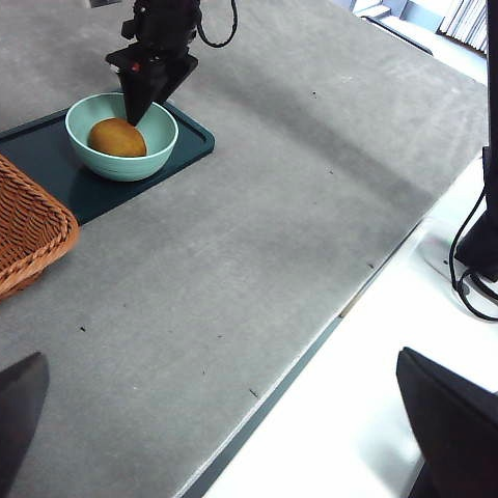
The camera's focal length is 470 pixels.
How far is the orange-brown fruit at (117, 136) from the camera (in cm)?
52.1
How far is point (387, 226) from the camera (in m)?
0.59
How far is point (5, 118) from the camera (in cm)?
57.3
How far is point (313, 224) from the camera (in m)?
0.56
